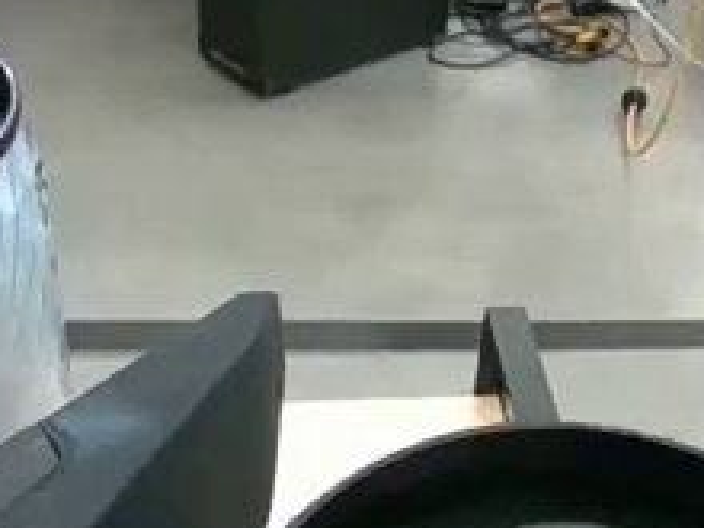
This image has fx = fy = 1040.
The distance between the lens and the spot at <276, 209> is 2.05 m.
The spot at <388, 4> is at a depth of 2.46 m.
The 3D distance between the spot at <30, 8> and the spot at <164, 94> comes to 0.54 m.
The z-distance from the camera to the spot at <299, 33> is 2.32 m.
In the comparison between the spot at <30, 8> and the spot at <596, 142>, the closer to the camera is the spot at <596, 142>.
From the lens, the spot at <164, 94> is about 2.36 m away.
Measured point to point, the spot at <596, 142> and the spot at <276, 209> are 0.75 m apart.
